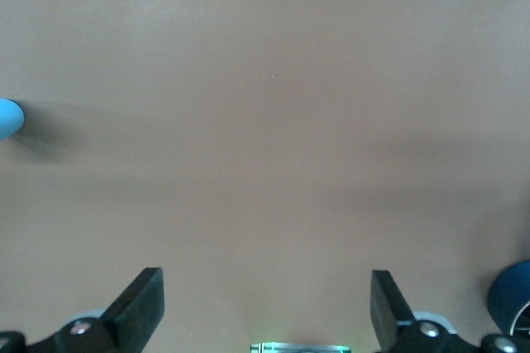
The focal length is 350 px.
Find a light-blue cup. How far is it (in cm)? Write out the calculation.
Pixel: (11, 112)
Opposite edges: (12, 101), (12, 134)
Size in pixels = 134 - 101 = 33 px
Physical size ≈ 5.2 cm
Distance from the camera = focal length · physical size / size in pixels = 350 · 5.2 / 33 = 55.2 cm
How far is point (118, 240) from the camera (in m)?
0.625
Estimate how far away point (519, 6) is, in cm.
51.1
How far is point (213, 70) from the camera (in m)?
0.541
